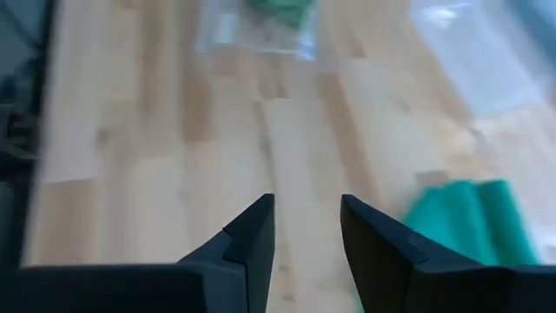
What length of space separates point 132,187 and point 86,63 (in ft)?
0.573

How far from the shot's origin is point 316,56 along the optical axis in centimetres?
38.6

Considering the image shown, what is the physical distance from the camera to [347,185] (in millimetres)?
315

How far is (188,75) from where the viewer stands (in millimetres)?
347

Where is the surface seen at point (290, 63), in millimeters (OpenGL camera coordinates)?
(9, 124, -375)

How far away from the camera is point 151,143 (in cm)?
30.6

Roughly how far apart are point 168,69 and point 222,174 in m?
0.156

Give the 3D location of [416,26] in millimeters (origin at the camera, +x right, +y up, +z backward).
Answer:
(209, 205, -439)

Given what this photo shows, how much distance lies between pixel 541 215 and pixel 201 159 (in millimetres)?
403

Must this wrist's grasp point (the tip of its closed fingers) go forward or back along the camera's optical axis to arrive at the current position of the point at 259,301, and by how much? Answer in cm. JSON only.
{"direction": "back", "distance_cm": 3.4}

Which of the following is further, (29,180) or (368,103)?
(368,103)

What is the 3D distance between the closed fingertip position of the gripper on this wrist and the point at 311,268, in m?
0.190

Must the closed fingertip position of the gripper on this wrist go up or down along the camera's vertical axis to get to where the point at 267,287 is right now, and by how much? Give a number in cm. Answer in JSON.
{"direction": "down", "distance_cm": 2.3}

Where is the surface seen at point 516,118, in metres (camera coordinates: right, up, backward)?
(0.324, 0.053, -0.388)

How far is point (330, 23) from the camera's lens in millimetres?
417

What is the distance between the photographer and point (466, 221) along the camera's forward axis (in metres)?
0.286

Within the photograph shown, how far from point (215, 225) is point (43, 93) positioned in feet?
0.813

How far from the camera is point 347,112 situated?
1.166 ft

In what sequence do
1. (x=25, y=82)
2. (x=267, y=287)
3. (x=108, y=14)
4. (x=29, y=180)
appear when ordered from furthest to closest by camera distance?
(x=108, y=14) → (x=25, y=82) → (x=29, y=180) → (x=267, y=287)

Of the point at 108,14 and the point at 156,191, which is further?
the point at 108,14

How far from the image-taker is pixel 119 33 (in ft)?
1.180

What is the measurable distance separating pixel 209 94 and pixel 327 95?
147 mm

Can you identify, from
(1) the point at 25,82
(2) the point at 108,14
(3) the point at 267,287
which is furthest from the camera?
(2) the point at 108,14

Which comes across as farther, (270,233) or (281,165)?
(281,165)

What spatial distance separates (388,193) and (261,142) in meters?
0.155

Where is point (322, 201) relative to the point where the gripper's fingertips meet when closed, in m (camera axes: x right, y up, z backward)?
(0.032, -0.029, -0.195)

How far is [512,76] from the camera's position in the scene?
420 millimetres
